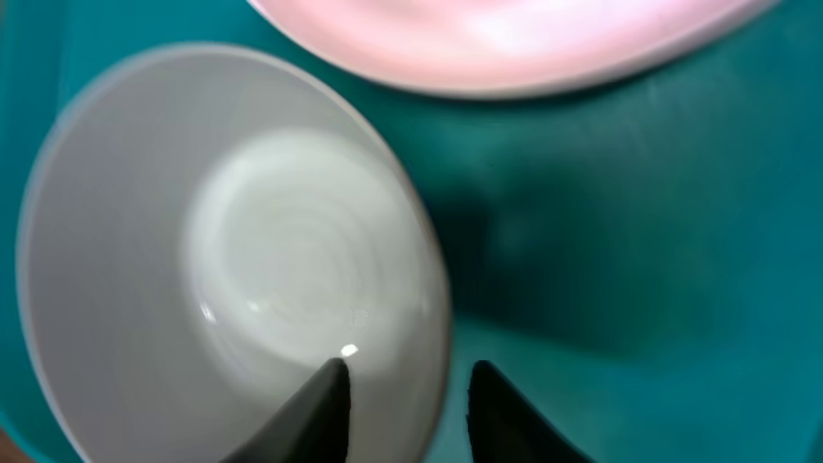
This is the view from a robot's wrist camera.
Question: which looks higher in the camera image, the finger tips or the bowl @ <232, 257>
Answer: the bowl @ <232, 257>

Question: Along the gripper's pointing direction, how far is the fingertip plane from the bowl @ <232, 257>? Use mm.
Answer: 53

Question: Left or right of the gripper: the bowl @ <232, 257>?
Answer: left

